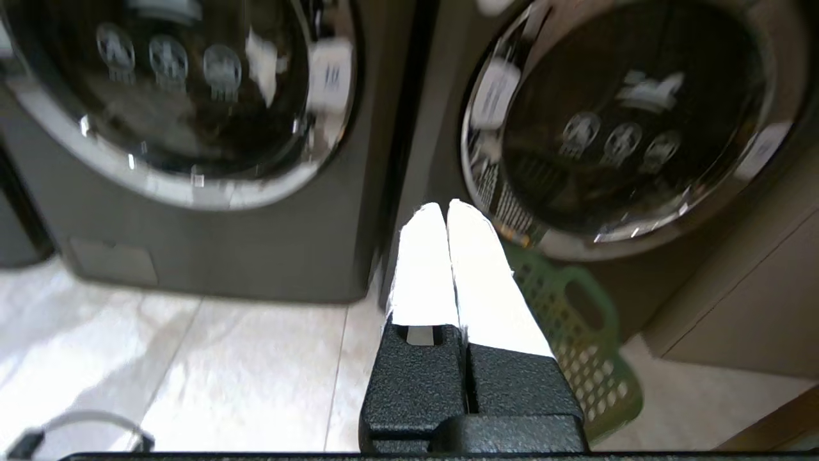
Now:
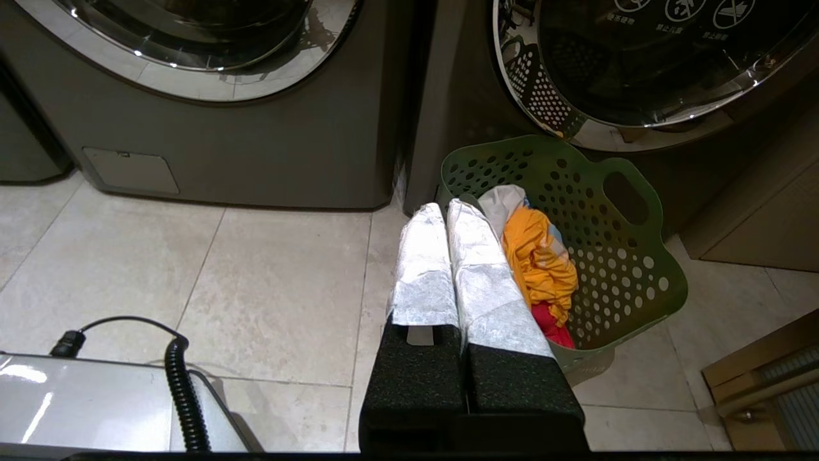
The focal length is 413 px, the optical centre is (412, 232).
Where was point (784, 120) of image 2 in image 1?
[718, 236]
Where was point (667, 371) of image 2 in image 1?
out of view
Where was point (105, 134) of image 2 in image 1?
[94, 226]
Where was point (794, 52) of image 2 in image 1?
[715, 184]
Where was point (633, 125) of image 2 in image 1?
[588, 237]
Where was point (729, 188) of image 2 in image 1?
[681, 292]
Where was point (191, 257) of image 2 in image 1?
[162, 348]
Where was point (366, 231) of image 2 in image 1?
[341, 326]
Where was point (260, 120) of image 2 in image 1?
[246, 219]
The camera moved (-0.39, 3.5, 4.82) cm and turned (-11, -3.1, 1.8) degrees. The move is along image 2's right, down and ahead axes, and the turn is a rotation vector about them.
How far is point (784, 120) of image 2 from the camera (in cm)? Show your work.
Match in image 1: (718, 236)
Lens distortion: small
Without the rotation = (718, 236) rotated by (11, 3.1, -1.8) degrees = (759, 144)
Shift in x = 759 - 784 = -25 px
Pixels from centre = 759 - 412 = 347 px
Depth = (focal length × move right - pixels from centre × move ahead) / shift = (413 × (-0.39) - 347 × 4.82) / (-25) = (-161.07 - 1672.54) / (-25) = -1833.61 / (-25) = 73.3 cm
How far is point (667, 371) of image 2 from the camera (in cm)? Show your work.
Match in image 1: out of view, so can't triangulate
Depth ≈ 84.4 cm
